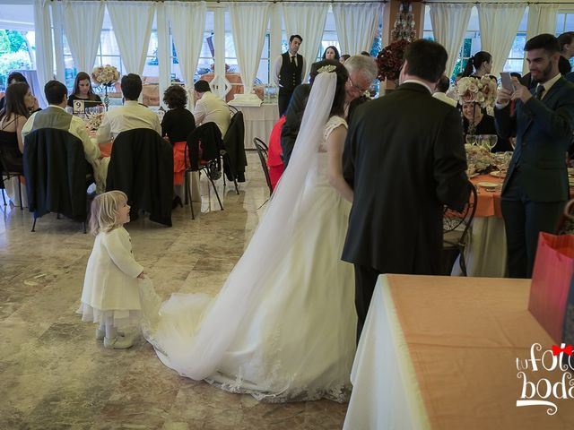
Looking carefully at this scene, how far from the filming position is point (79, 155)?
190 inches

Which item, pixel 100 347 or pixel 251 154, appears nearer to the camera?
pixel 100 347

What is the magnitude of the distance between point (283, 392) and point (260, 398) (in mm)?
107

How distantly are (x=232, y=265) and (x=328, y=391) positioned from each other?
190cm

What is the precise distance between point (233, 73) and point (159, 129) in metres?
5.78

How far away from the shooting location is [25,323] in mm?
3203

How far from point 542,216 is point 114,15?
934 centimetres

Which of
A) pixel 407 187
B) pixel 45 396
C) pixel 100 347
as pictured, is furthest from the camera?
pixel 100 347

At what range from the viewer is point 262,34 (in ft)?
33.5

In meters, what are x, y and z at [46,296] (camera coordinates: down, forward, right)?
(0.51, 3.59, -1.51)

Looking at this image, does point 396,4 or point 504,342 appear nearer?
point 504,342

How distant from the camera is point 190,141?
17.8 feet

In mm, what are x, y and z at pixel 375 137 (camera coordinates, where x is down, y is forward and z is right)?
(-280, 2072, 319)

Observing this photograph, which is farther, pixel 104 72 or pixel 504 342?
pixel 104 72

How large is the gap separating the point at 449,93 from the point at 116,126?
11.5 ft

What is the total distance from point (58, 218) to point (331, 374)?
12.7 feet

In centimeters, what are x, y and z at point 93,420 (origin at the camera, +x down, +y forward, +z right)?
(83, 232, -78)

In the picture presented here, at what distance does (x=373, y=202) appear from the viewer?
2.11 metres

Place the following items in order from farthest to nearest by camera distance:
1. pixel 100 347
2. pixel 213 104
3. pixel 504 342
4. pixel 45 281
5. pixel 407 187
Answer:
pixel 213 104 > pixel 45 281 > pixel 100 347 > pixel 407 187 > pixel 504 342

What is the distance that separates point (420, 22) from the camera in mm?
10164

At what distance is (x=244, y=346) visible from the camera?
2.54 m

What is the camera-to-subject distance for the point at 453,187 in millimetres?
1987

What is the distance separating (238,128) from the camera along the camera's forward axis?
633 cm
